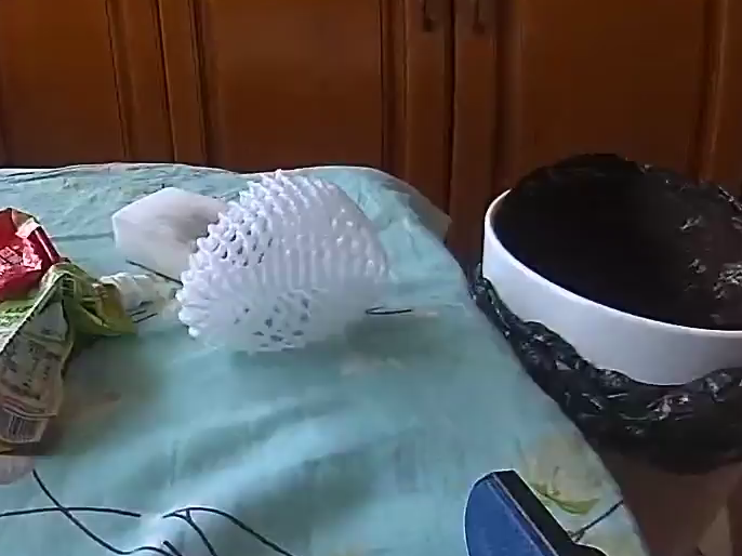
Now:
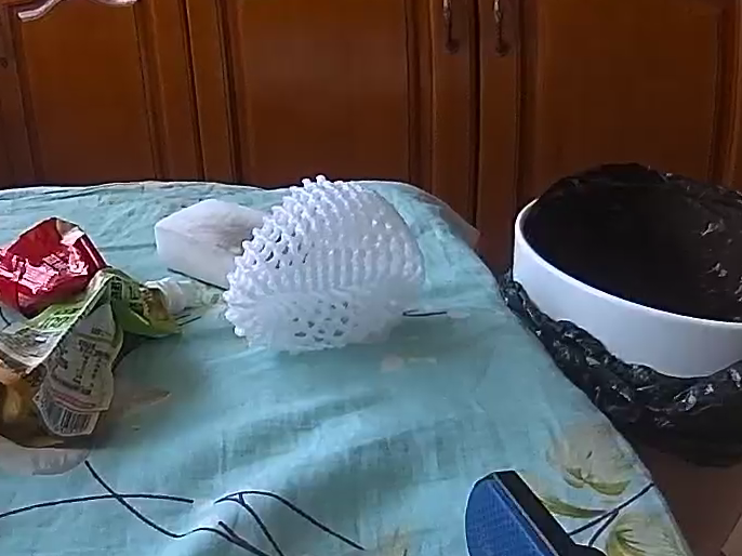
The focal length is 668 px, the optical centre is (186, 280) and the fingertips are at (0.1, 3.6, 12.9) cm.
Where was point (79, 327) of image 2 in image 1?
[28, 327]
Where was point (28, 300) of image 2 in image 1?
out of view
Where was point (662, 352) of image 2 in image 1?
[636, 358]
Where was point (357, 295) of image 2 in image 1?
[317, 294]
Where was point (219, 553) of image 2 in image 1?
out of view
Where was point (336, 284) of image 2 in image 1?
[294, 283]
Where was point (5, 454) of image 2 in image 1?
out of view
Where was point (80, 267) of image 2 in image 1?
[34, 261]
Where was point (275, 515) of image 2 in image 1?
[223, 533]
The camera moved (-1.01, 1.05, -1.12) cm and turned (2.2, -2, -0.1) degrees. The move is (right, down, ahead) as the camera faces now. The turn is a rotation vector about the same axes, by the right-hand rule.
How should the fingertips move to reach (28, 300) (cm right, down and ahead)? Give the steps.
Match in image 1: out of view, so can't triangulate
Depth by eye ≈ 34.5 cm
Right of the camera = (x - centre x) * depth / focal length = (28 - 186) * 34.5 / 668 = -8.2 cm
Down from the camera = (y - centre y) * depth / focal length = (300 - 280) * 34.5 / 668 = 1.0 cm
From the fingertips = (right, down, depth) - fingertips = (-8.2, 1.0, 34.5) - (0.1, 3.6, 12.9) = (-8.3, -2.6, 21.6) cm
Would the fingertips close on that exact spot? no
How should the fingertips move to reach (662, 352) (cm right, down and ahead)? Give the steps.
Match in image 1: (636, 358)
Lens distortion: large, but it has little effect on this depth
Corrected for the turn = (636, 358) rotated by (-2.2, 2, 0.1) degrees = (673, 387)
Parallax in y = 387 - 352 = 35 px
Pixels from centre = 387 - 280 = 107 px
Depth = (focal length * move down - pixels from centre * move ahead) / parallax = (668 * 1.05 - 107 * (-1.12)) / 35 = (701.4 - (-119.84)) / 35 = 821.24 / 35 = 23.5 cm
Right of the camera ≈ 20.7 cm
Down from the camera ≈ 3.1 cm
From the fingertips = (right, down, depth) - fingertips = (20.7, 3.1, 23.5) - (0.1, 3.6, 12.9) = (20.6, -0.5, 10.6) cm
Would the fingertips close on that exact spot? no
